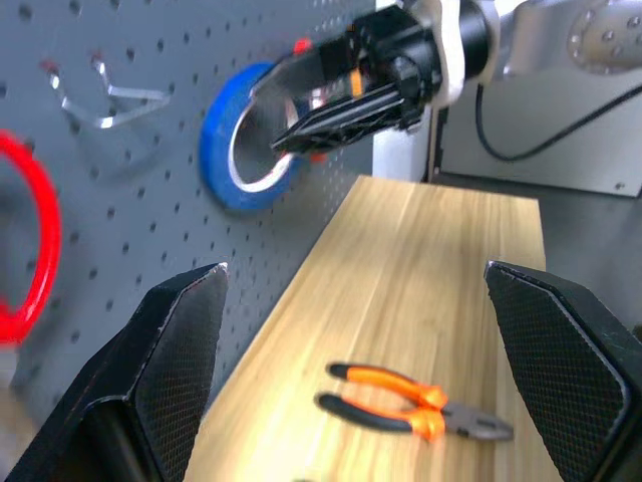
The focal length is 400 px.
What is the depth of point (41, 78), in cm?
17.8
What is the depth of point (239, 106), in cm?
29.1
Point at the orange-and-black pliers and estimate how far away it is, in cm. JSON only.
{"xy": [435, 416], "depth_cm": 30.8}
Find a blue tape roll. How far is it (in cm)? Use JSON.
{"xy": [233, 100], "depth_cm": 28.7}
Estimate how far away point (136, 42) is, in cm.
21.8
